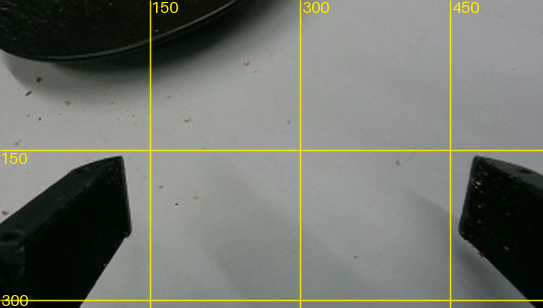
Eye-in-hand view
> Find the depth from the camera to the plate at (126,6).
That's 7.4in.
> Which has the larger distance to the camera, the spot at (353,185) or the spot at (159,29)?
The more distant is the spot at (159,29).
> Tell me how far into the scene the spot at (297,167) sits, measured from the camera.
It's about 5.0in away.
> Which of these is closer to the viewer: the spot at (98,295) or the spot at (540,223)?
Pretty sure it's the spot at (540,223).
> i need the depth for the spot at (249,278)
Looks like 4.3in.
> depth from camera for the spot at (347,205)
It's 4.6in away.
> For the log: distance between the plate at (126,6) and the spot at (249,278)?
~6.4in
